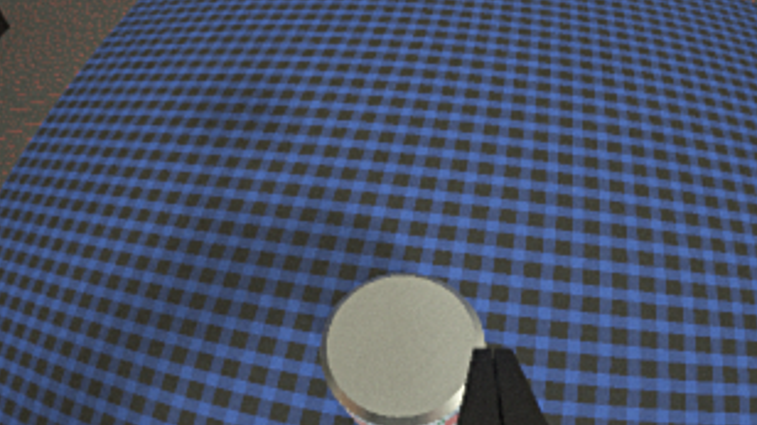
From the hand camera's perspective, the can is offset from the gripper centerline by 4.8 cm down.
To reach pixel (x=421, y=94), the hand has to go left.
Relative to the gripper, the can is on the left.
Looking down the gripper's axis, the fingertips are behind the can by 6.7 cm.
